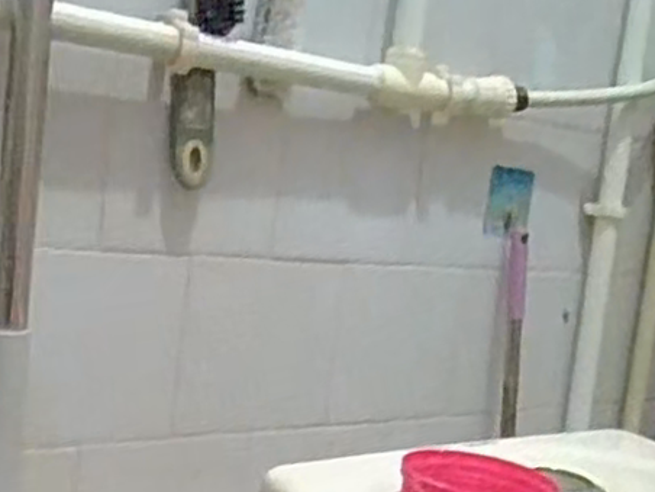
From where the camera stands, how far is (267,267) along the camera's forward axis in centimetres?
82.4

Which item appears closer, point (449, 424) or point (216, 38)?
point (216, 38)

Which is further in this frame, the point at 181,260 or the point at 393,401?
the point at 393,401

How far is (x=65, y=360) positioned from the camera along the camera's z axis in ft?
2.44

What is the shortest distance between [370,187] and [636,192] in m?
0.35

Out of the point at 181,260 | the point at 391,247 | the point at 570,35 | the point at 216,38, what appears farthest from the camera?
the point at 570,35

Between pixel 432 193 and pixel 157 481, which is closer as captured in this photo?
pixel 157 481

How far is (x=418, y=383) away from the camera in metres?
0.92

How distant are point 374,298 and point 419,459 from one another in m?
0.28

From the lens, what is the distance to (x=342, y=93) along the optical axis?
830 millimetres

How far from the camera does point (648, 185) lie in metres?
1.08

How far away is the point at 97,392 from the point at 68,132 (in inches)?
7.90

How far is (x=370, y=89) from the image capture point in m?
0.81

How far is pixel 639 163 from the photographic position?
1071mm

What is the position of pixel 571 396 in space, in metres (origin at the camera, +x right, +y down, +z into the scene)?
(0.267, 0.165, 1.049)

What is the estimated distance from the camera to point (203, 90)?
75.6 cm

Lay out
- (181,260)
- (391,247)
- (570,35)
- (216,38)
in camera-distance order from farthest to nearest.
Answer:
(570,35) → (391,247) → (181,260) → (216,38)

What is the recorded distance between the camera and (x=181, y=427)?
811 mm

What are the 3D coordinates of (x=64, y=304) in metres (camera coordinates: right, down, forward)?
(-0.196, 0.043, 0.737)

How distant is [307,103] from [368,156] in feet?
0.26

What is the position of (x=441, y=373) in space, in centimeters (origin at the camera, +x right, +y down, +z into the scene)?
(11.0, 12.3, 93.6)

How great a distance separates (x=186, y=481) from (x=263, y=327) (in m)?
0.14

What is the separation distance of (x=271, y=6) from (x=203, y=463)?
38.1 cm
